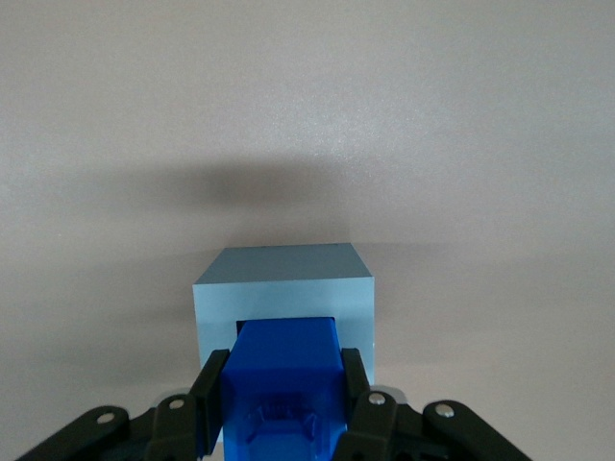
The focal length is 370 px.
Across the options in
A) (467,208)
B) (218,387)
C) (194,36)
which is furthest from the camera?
(467,208)

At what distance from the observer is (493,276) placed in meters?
0.27

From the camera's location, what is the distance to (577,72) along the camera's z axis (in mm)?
251

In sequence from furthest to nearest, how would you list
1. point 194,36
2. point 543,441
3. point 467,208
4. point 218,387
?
point 543,441 > point 467,208 > point 194,36 > point 218,387

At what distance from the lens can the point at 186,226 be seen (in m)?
0.26

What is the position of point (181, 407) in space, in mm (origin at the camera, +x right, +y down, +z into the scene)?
(-37, 50, 105)

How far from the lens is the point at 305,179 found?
0.26m

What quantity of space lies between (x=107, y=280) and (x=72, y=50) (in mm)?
154

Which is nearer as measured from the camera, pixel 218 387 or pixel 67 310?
pixel 218 387

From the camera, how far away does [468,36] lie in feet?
0.80

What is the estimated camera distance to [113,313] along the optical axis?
0.870 feet

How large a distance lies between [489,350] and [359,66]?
22.9 cm

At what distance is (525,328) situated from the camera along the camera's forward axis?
11.05 inches

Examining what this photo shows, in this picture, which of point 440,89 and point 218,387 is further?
point 440,89

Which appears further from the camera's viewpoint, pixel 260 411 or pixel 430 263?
pixel 430 263

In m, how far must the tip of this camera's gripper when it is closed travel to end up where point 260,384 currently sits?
0.02

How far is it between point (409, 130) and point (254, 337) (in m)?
0.17

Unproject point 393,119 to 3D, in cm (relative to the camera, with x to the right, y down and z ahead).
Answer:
(5.5, -7.6, 25.1)

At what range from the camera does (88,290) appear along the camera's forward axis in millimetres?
262

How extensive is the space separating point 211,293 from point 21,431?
22.6 cm

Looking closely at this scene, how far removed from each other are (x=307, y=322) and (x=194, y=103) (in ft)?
0.53

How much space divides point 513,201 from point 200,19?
24.6 cm

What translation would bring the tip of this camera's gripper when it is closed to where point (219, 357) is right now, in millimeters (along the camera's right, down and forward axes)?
(-25, -5, -16)

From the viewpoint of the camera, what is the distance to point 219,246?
26.0 cm

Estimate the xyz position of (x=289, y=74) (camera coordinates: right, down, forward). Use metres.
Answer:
(-0.015, -0.103, 0.243)

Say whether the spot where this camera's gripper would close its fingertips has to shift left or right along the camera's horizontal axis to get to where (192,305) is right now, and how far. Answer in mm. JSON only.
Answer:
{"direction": "left", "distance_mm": 76}

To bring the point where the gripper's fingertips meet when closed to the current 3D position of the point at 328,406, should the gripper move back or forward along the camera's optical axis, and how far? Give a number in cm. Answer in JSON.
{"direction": "back", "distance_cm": 2.3}
